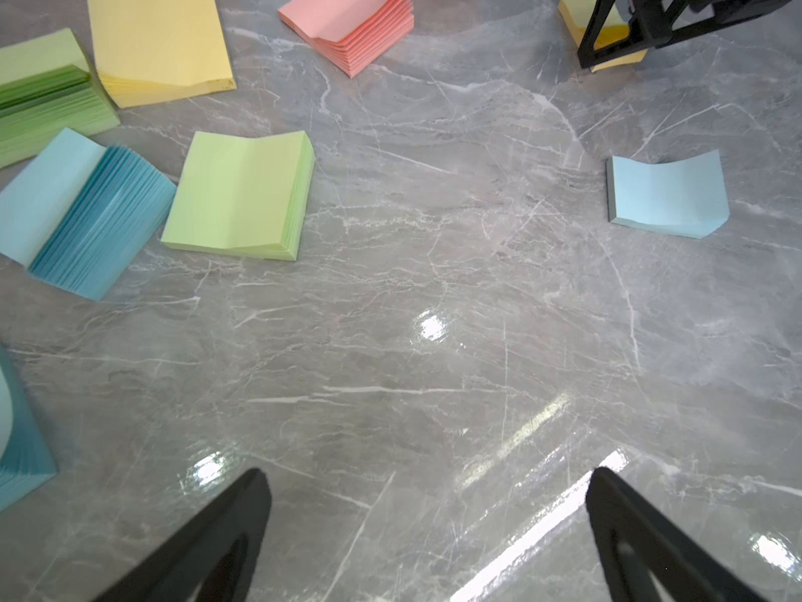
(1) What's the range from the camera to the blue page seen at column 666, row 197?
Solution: 259 mm.
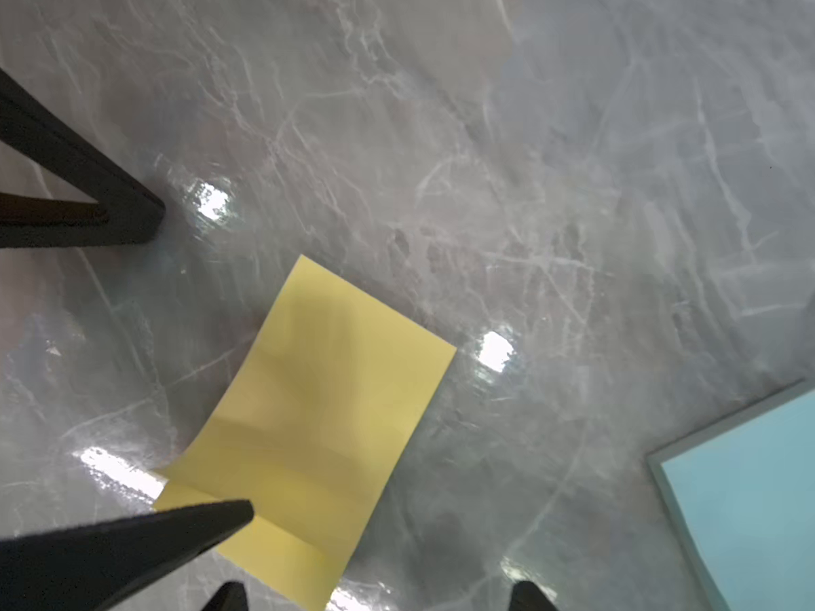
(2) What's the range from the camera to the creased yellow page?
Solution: 129 mm.
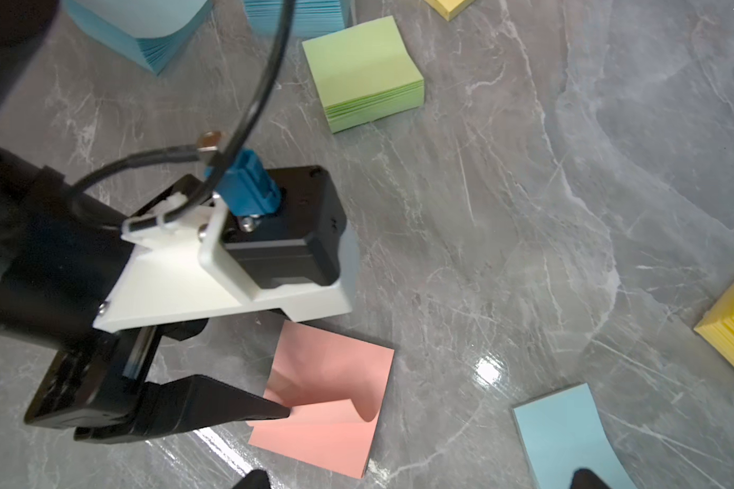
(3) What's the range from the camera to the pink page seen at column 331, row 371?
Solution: 237 mm.
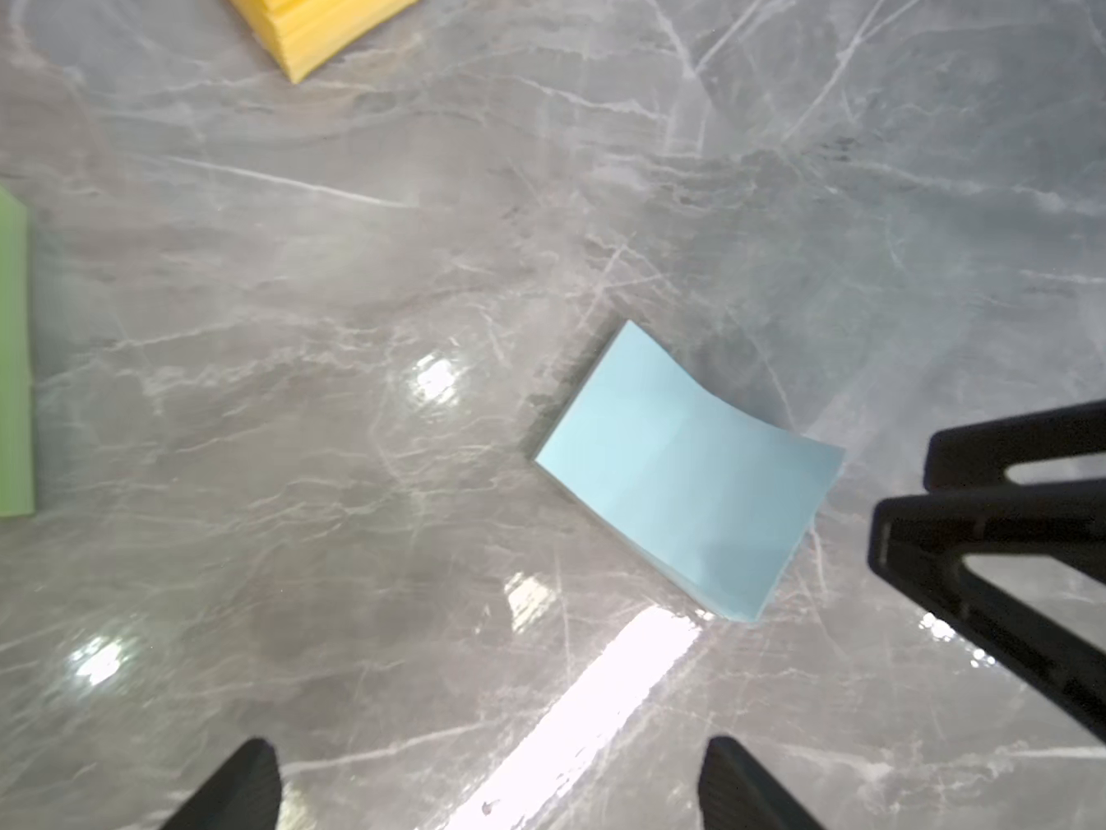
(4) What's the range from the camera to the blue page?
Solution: 172 mm.
